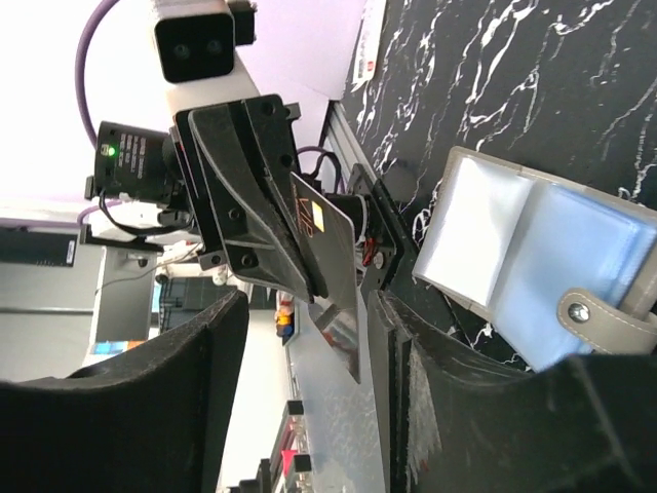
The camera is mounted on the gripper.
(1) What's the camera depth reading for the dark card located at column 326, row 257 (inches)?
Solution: 6.6 inches
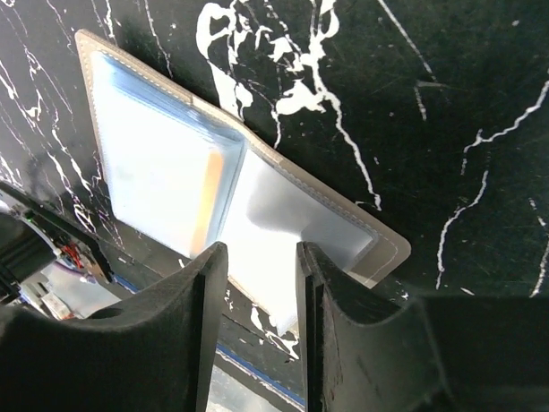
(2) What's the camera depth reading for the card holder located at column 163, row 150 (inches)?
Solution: 6.7 inches
